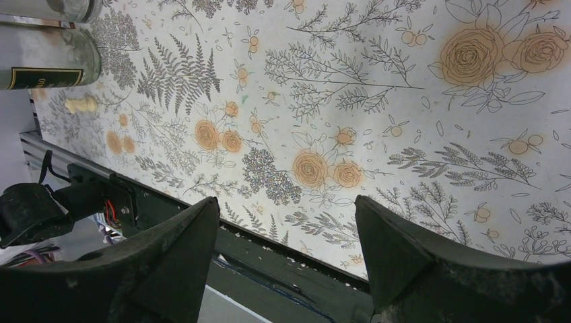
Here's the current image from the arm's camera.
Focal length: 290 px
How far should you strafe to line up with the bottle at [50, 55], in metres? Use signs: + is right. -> -0.308
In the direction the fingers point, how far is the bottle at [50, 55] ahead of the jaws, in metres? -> 0.267
